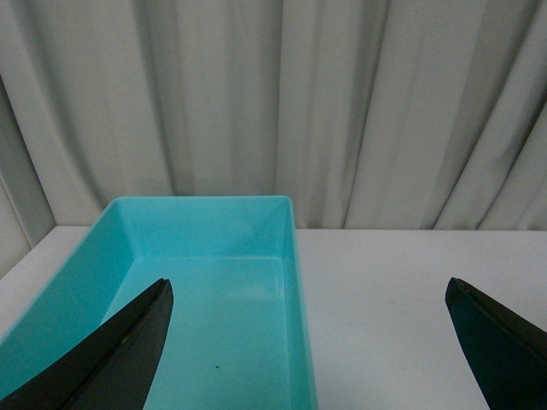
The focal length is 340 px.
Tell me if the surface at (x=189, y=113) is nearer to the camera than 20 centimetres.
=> No
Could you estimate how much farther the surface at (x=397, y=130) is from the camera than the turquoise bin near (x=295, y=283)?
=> 12.0 centimetres
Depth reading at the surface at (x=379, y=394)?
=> 33.5 centimetres
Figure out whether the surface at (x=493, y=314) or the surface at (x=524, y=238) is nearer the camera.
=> The surface at (x=493, y=314)
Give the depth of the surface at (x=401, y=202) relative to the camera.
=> 53.9 centimetres
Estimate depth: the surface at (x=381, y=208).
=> 54.8 centimetres
